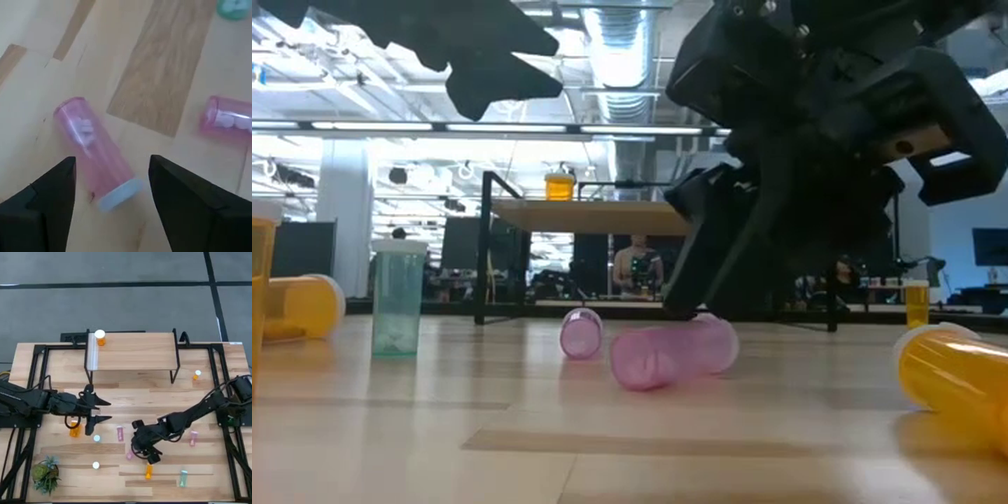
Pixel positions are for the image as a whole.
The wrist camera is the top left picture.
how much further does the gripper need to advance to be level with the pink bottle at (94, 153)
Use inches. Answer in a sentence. The pink bottle at (94, 153) lies ahead of the gripper tips, along the gripper axis, by 1.0in.
